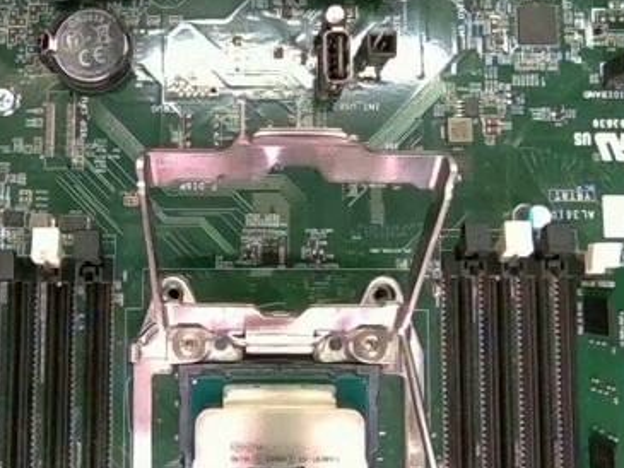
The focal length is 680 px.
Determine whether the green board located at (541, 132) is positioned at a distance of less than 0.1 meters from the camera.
no

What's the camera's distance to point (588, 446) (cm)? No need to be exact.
approximately 18 centimeters

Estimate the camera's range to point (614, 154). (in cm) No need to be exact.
approximately 19 centimeters

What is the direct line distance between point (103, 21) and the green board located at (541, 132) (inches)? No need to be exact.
approximately 5 inches

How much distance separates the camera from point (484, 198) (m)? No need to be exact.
approximately 0.19 meters

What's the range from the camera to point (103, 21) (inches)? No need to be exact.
approximately 7 inches

